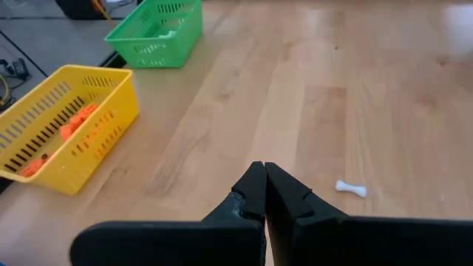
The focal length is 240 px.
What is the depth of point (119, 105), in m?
0.27
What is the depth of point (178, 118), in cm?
29.6
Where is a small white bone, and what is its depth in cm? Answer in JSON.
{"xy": [351, 189], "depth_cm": 20.7}
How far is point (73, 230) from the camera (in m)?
0.22
